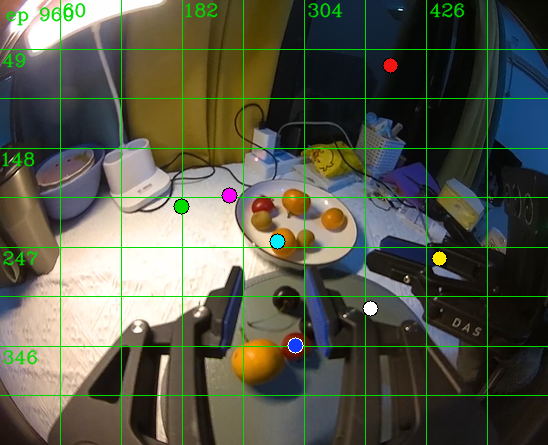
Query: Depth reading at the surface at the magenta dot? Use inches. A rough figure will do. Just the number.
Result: 14
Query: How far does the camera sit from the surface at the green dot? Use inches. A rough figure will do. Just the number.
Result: 12
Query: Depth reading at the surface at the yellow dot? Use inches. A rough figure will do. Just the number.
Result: 5
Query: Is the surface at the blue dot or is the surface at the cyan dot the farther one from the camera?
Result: surface at the cyan dot
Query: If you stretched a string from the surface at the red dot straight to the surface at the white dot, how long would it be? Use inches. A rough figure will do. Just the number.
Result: 33
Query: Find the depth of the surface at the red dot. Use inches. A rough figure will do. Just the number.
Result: 22
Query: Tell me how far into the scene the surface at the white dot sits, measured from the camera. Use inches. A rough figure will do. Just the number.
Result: 9
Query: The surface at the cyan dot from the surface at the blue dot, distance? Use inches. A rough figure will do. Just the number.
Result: 5
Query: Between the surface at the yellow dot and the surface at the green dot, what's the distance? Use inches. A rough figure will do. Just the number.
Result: 13
